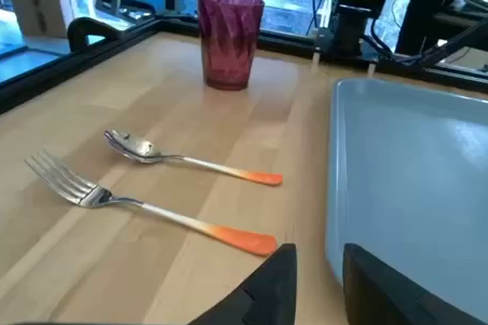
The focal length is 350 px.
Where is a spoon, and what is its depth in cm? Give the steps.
Location: (135, 147)
Endpoints: (108, 140), (272, 185)
Span in the image = √((272 − 108)² + (185 − 140)²) = 170 px
Real span ≈ 15.8 cm
Distance = focal length × real span / span in the image = 350 × 15.8 / 170 = 32.5 cm
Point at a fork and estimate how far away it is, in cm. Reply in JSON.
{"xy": [82, 192], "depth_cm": 27.8}
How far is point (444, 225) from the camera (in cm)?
32.1
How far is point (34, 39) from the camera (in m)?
2.710
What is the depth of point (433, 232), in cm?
30.9
